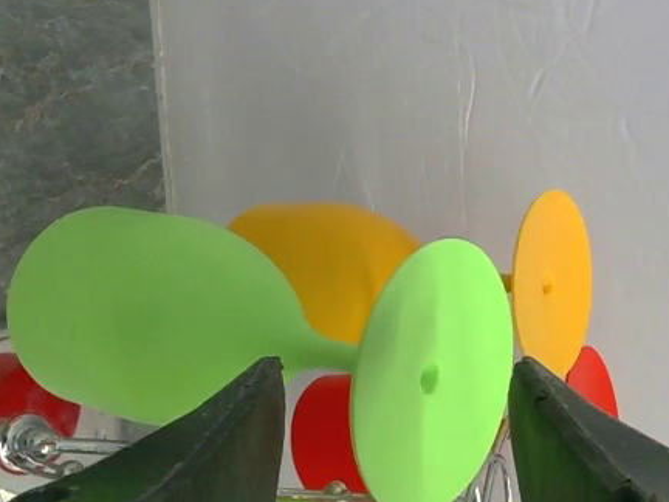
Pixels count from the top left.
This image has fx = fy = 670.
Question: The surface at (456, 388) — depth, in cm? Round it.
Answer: 18 cm

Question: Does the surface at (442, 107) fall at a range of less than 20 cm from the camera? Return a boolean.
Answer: false

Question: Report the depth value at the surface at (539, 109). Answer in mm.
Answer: 421 mm

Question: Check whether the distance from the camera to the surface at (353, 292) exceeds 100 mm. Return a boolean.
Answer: true

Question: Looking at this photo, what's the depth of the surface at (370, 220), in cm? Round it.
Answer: 32 cm

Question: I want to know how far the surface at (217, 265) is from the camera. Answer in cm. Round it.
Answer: 23 cm

